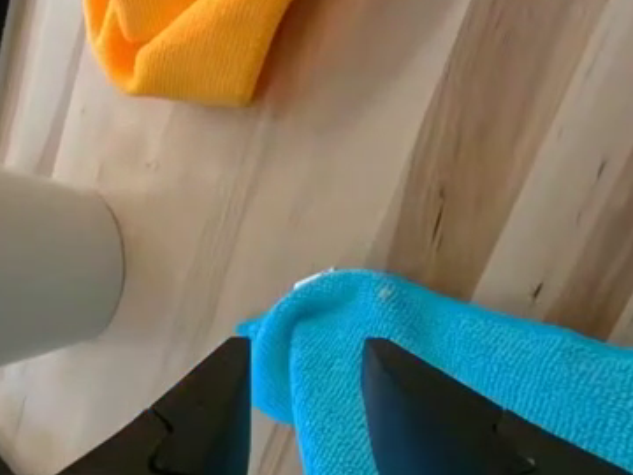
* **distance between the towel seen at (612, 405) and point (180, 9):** 8.5in
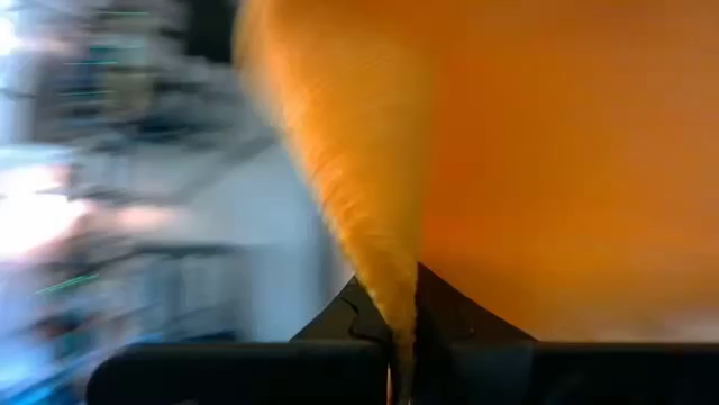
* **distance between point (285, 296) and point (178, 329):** 41.6in
